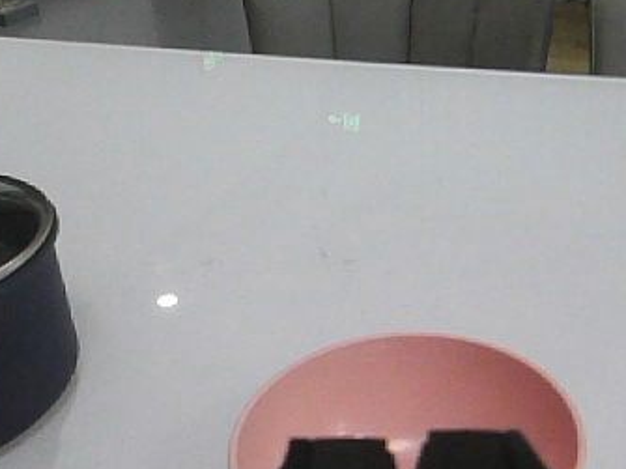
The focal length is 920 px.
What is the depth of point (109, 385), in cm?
48.2
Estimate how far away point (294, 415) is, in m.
0.40
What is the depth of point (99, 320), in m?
0.54
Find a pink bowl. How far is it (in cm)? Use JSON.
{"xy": [397, 387], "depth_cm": 41.3}
